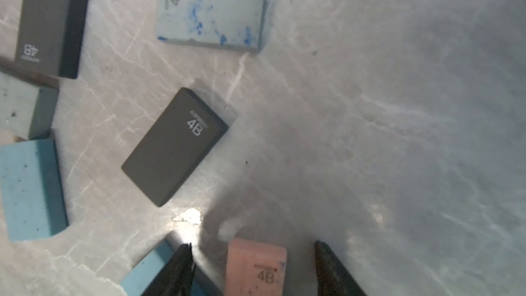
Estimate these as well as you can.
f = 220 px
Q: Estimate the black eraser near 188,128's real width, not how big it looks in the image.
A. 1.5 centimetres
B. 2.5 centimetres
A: B. 2.5 centimetres
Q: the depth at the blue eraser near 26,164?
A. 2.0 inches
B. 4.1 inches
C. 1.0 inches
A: B. 4.1 inches
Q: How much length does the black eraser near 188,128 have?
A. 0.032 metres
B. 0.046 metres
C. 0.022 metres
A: B. 0.046 metres
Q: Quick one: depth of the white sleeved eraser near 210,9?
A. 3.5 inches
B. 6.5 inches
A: A. 3.5 inches
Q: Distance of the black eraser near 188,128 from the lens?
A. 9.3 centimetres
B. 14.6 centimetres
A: A. 9.3 centimetres
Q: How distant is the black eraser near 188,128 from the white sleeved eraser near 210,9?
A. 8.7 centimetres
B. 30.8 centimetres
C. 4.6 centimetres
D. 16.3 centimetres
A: C. 4.6 centimetres
